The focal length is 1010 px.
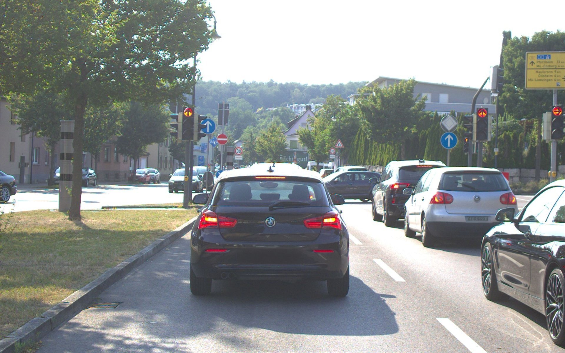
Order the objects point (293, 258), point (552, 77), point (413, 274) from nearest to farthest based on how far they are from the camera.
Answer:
point (293, 258) → point (413, 274) → point (552, 77)

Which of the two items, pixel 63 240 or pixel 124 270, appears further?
pixel 63 240

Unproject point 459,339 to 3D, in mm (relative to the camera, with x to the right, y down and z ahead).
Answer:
(1553, 1438, 8745)

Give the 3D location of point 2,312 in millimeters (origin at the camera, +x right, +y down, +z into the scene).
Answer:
(-2500, 1249, 9059)

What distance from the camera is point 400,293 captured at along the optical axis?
466 inches

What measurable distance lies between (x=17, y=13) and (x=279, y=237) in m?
4.21

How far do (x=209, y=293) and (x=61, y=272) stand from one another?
2.24 meters

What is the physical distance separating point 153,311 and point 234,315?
33.8 inches

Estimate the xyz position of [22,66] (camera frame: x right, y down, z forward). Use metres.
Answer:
(-3.02, -1.24, 11.82)

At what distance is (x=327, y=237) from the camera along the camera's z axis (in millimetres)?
10601

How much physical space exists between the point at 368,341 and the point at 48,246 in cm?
904

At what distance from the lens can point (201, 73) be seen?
22727 millimetres

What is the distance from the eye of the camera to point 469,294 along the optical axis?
11796mm

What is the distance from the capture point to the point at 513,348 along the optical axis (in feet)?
27.4

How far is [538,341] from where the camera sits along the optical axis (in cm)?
874

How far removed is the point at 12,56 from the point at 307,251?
4.64m

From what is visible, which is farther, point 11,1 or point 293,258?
point 11,1

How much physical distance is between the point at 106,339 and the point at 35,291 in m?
2.22

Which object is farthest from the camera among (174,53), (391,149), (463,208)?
(391,149)

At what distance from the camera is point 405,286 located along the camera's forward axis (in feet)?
41.1

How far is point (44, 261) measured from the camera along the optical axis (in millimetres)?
13683

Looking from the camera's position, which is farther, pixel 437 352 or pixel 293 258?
pixel 293 258

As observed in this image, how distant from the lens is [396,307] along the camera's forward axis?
10.7 meters
